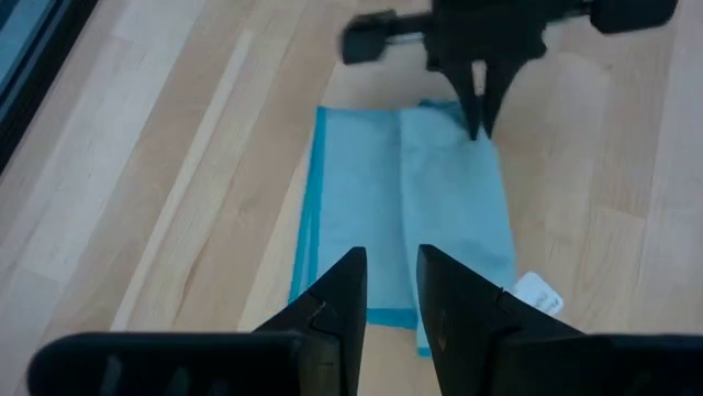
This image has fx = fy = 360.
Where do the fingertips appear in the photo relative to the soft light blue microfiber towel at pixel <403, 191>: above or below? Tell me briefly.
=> In the photo, the fingertips are below the soft light blue microfiber towel at pixel <403, 191>.
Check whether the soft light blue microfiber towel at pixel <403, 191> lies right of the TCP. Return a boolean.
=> True
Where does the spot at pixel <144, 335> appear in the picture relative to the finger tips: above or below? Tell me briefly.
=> The spot at pixel <144, 335> appears below the finger tips in the picture.
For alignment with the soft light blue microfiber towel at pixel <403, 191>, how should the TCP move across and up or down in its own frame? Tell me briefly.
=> Shift 2.8 centimetres to the right and 3.5 centimetres down.
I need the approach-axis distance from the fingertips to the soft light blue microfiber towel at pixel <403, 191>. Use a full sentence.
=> In the pointing direction, the distance still to close between the jaws and the soft light blue microfiber towel at pixel <403, 191> is 17.5 centimetres.
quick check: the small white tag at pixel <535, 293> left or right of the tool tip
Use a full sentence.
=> Horizontally, the small white tag at pixel <535, 293> is offset from the gripper to the right.
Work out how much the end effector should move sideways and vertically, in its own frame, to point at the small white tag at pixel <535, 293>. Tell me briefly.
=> Move 12.9 centimetres to the right and 10.4 centimetres down.
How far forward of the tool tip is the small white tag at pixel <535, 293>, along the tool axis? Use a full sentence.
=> The forward distance from the fingertips along the gripper's axis to the small white tag at pixel <535, 293> is 13.6 centimetres.
